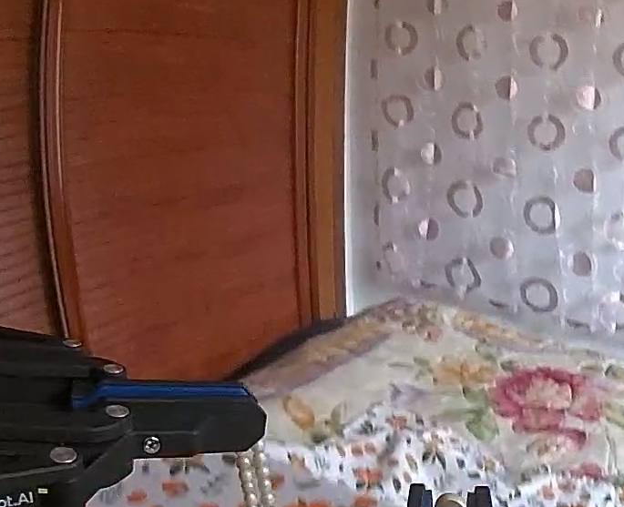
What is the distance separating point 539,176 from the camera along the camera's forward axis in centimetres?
200.4

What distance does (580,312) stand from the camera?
1983mm

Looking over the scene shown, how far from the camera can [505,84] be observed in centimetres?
202.6

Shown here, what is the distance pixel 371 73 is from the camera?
236.9cm

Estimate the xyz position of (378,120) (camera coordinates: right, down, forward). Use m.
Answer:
(0.266, -0.580, 2.388)

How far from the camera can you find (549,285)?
204.8cm

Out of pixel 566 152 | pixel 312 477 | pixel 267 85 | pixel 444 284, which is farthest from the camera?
pixel 444 284

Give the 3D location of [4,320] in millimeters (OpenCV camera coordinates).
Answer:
(-565, 88, 905)

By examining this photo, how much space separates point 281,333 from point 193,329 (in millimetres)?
316

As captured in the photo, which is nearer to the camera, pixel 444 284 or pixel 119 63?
pixel 119 63

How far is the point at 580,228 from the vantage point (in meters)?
1.932

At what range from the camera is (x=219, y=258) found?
1289 mm

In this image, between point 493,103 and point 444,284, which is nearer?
point 493,103

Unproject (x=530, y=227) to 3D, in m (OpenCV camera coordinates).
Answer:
(0.833, -0.119, 2.059)

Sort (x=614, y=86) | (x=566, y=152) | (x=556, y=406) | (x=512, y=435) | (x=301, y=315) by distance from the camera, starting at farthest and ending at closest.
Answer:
(x=566, y=152) > (x=614, y=86) > (x=301, y=315) > (x=556, y=406) > (x=512, y=435)

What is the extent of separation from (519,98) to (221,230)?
1.320 metres

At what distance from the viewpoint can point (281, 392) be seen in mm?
1095

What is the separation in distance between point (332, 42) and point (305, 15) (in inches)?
37.03

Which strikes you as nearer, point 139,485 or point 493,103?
point 139,485

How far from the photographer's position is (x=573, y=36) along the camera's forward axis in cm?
182.3

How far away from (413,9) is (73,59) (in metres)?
1.660

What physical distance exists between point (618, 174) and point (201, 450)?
202.9cm

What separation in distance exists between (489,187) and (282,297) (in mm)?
1076
